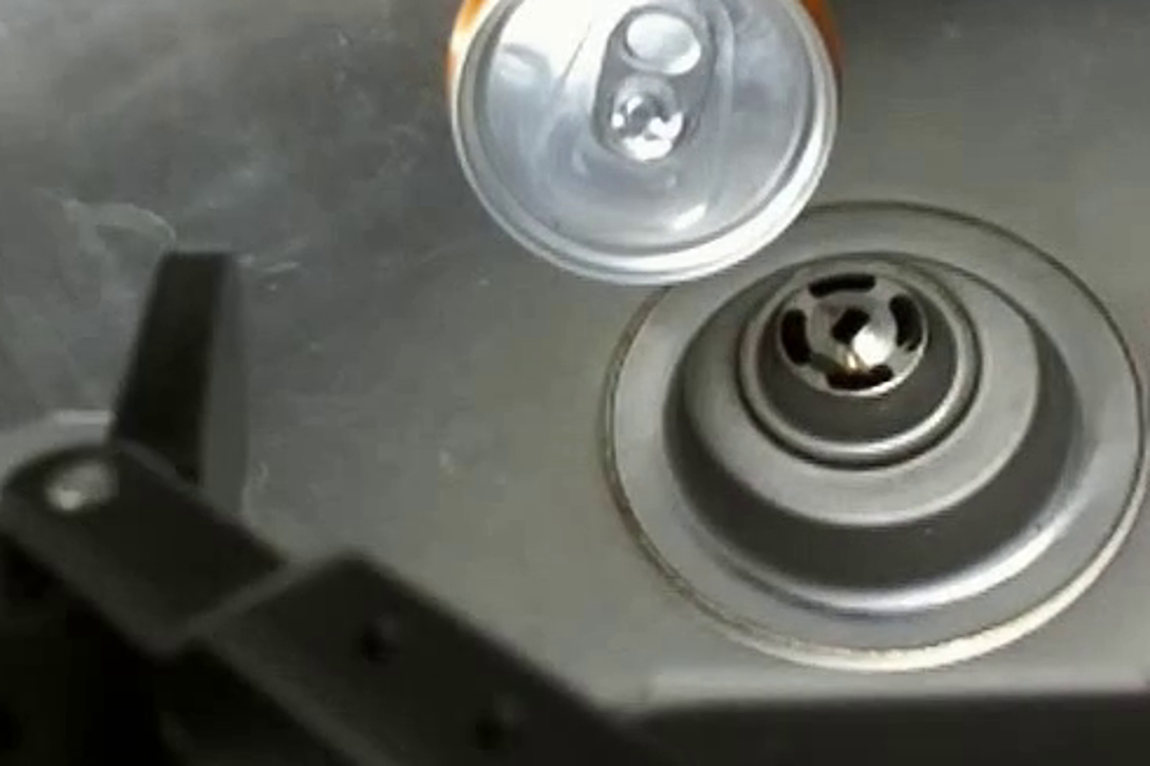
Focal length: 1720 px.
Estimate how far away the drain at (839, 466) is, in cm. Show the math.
True size: about 10.4 cm
Opposite edges: (659, 561), (1111, 324)
Size in the image = sqrt((1111 - 659)^2 + (561 - 324)^2) = 510 px
Depth = focal length * true size / size in the image = 1720 * 10.4 / 510 = 35.1 cm
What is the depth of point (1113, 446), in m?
0.346
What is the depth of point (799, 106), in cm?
22.8
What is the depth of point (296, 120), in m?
0.348
